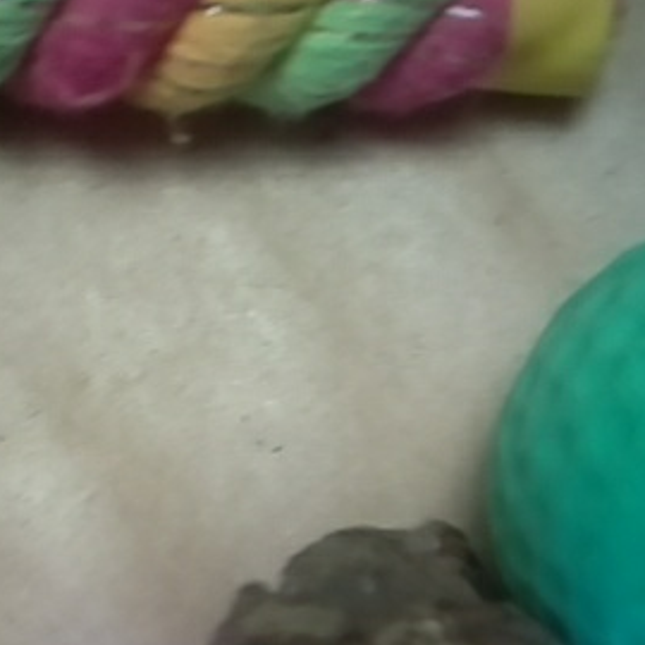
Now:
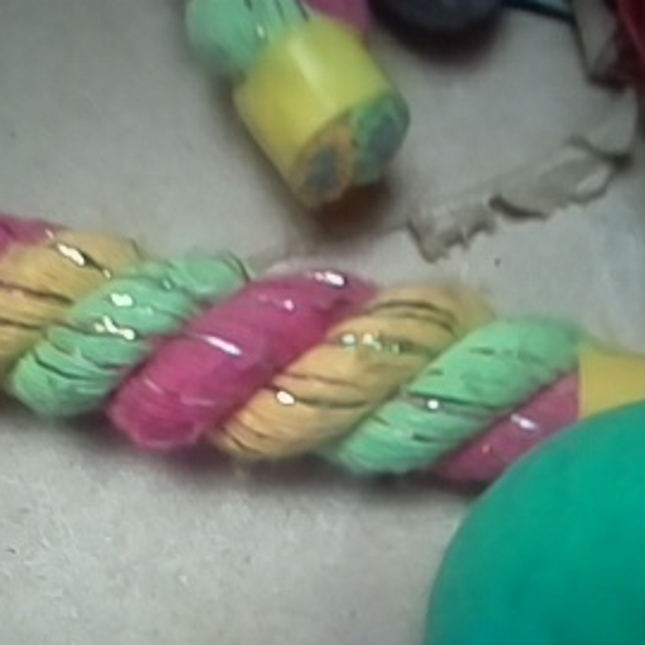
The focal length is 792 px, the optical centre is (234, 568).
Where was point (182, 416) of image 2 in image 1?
[115, 49]
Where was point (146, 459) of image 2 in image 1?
[72, 156]
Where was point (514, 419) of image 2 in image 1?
[457, 9]
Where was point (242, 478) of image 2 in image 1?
[177, 159]
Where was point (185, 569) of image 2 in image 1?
[138, 262]
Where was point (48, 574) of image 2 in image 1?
out of view
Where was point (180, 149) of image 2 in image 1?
out of view
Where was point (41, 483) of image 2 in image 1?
out of view
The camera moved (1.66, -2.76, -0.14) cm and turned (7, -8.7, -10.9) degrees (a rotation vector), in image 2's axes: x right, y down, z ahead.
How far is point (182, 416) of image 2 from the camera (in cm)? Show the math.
Same point in image 1: (115, 49)
Lens distortion: too large to triangulate
Depth by eye: about 9.0 cm
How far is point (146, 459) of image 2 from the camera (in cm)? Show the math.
Same point in image 1: (72, 156)
Lens distortion: too large to triangulate
Depth by eye: about 11.0 cm
